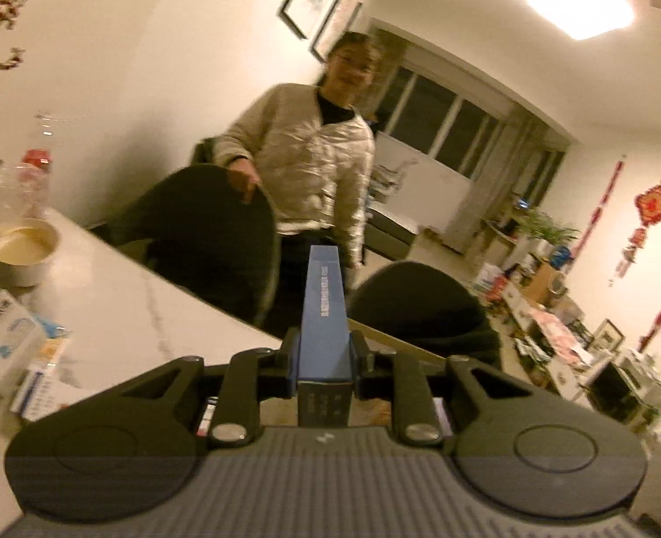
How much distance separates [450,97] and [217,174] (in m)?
4.41

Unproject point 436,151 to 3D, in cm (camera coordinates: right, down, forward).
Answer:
(152.3, -166.9, 434.5)

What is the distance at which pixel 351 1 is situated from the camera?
1861 millimetres

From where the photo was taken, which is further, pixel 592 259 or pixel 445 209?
pixel 445 209

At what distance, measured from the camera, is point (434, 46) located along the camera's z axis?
9.474 feet

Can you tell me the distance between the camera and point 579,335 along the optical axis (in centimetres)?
213.0

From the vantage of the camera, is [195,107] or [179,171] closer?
[179,171]

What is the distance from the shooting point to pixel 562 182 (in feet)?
10.34

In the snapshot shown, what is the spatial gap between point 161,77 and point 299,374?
97.3 centimetres

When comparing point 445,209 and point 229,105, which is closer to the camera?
point 229,105

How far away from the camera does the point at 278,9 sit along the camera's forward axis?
109.2 cm

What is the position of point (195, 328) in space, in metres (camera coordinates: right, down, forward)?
(-0.183, 0.081, 0.416)

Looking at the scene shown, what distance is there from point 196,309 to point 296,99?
763 mm

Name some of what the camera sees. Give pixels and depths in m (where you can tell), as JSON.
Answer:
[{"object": "dark chair", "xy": [208, 238], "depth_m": 0.768}, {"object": "bowl", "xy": [23, 247]}, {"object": "blue box", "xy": [324, 321], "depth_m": 0.138}, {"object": "table", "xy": [146, 308], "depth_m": 0.398}]

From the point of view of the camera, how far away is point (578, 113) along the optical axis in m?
2.60

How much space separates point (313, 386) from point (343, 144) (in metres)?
1.01

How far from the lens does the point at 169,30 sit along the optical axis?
63.1 cm

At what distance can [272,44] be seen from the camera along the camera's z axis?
50.56 inches
